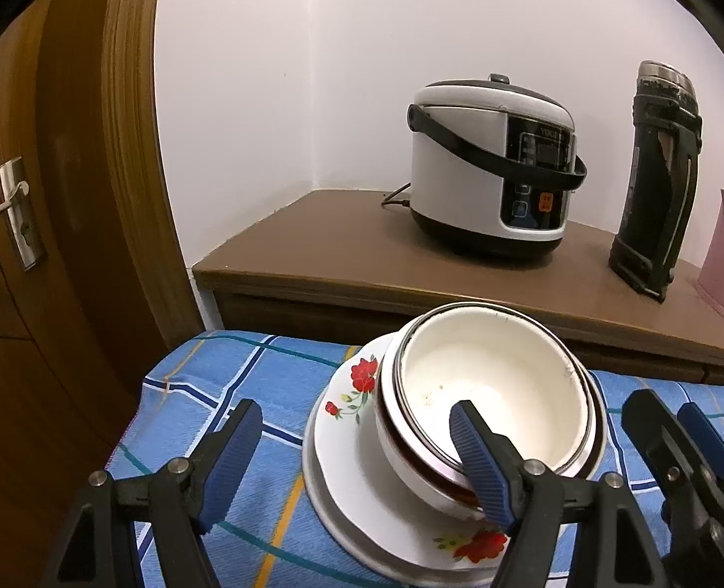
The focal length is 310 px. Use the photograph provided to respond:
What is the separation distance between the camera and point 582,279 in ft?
0.991

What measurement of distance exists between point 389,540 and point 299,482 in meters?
0.075

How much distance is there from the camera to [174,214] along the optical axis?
27.8 centimetres

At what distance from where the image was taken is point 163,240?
0.264 metres

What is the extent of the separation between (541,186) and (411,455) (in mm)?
286

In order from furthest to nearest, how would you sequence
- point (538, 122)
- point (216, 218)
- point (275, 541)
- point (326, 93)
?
point (326, 93) > point (216, 218) > point (538, 122) > point (275, 541)

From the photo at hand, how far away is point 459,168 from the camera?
277 millimetres

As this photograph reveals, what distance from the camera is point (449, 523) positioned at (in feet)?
0.374

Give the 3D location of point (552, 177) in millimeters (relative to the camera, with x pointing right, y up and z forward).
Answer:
(196, 125, 256)

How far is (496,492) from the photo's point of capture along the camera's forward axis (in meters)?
0.064

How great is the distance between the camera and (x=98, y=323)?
1.049 ft

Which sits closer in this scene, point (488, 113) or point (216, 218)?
point (488, 113)

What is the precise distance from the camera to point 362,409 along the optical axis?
184mm

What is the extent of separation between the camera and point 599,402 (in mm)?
119

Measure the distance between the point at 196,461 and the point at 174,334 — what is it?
28.2 cm

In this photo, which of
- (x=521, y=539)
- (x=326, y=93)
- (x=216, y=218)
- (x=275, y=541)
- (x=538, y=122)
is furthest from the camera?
(x=326, y=93)

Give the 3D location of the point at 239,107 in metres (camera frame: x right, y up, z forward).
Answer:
(-0.167, 0.266, 0.346)

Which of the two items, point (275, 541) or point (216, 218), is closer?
point (275, 541)

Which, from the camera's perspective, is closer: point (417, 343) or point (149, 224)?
point (417, 343)

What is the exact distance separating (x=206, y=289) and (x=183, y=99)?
23.2cm

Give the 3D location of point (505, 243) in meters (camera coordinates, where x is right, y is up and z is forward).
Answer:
(0.151, 0.056, 0.296)

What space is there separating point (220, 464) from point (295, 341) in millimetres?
211

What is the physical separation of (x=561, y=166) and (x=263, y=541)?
41.2cm
